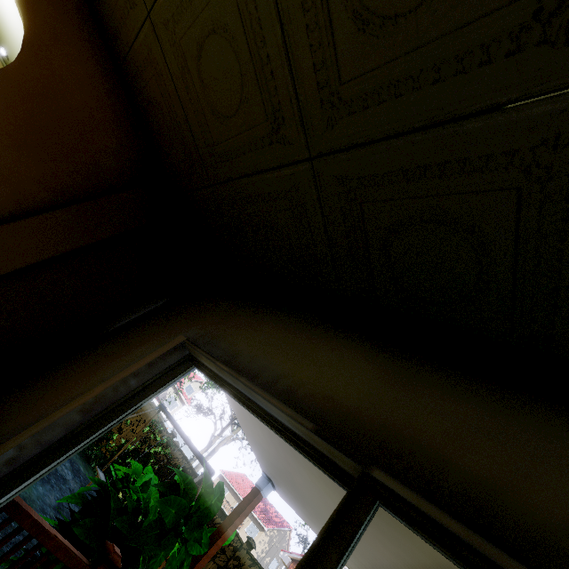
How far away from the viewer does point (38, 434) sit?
4.76 feet

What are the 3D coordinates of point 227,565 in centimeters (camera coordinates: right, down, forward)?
(-158, 777, 786)

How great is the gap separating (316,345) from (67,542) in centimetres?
237

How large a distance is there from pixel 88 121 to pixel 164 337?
177 cm

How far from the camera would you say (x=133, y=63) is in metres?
2.05

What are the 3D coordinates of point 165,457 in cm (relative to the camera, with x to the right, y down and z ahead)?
(-490, 713, 1173)

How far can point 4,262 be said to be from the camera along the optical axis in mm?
1972

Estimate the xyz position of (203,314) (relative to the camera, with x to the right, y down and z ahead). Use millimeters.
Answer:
(-648, 237, 2266)

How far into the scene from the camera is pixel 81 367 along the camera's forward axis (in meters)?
2.02

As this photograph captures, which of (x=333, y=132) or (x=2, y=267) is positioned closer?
(x=333, y=132)

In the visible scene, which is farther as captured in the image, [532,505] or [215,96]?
[215,96]

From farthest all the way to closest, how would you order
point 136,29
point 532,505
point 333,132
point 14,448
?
point 136,29 → point 14,448 → point 333,132 → point 532,505

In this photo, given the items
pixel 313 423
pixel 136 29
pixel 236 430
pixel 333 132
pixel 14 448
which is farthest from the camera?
pixel 236 430

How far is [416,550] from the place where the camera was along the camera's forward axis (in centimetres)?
173

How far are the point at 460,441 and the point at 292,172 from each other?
131 cm

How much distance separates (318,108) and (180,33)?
104 cm

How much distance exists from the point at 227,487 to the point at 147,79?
58.7 metres

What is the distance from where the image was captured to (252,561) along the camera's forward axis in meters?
7.86

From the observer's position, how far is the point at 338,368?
51.9 inches

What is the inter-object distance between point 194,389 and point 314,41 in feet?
137

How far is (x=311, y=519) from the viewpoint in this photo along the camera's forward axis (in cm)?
329

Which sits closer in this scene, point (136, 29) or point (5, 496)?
point (5, 496)

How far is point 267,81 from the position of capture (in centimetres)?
131
